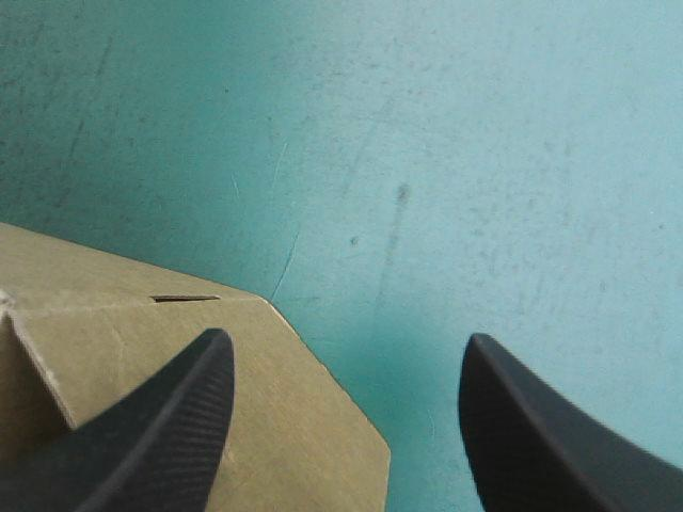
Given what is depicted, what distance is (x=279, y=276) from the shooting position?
28.6cm

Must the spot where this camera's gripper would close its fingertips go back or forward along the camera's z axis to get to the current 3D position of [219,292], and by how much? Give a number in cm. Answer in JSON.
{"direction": "forward", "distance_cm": 14.7}

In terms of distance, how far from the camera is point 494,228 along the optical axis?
0.28 m

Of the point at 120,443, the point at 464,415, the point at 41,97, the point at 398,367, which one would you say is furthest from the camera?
the point at 41,97

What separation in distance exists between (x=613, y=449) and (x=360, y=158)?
228 millimetres

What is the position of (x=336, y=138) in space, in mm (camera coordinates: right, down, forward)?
(-2, -52, 294)

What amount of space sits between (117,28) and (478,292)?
0.847 ft

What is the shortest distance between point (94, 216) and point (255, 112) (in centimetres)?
10.9

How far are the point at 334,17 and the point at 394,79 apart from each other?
51 millimetres

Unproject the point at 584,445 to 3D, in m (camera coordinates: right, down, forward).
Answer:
(0.035, 0.031, 0.077)

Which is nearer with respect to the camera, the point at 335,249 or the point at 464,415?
the point at 464,415

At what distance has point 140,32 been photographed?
1.031 feet

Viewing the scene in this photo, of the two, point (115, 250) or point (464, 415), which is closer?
point (464, 415)

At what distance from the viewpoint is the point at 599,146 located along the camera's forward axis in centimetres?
27.8

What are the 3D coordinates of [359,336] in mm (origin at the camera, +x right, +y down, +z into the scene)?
(10, 55, 277)

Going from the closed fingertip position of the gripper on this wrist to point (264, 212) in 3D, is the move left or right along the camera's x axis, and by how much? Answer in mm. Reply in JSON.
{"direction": "left", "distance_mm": 43}

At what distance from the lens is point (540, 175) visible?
28.0 centimetres

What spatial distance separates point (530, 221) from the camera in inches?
10.91

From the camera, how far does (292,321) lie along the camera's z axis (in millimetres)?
282

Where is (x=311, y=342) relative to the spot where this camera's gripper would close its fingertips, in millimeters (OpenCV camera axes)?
(-17, 27, 157)

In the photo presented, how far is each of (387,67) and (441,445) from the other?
20.3cm

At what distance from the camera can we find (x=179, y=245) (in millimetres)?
294

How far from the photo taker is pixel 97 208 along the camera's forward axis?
0.990ft

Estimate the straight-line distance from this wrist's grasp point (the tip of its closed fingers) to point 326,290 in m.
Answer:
0.16

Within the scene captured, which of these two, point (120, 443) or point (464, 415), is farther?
point (464, 415)

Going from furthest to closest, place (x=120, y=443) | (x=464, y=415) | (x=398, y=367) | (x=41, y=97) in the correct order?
(x=41, y=97) → (x=398, y=367) → (x=464, y=415) → (x=120, y=443)
